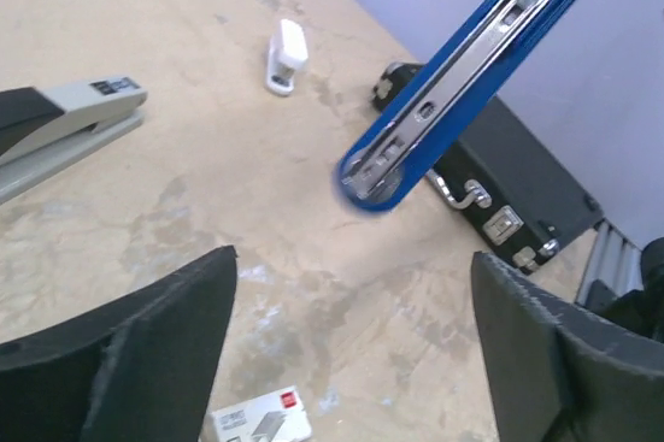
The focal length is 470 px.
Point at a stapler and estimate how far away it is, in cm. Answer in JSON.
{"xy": [40, 131], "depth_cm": 27.5}
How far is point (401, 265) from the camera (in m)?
0.437
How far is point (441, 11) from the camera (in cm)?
79.7
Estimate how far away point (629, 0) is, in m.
0.657
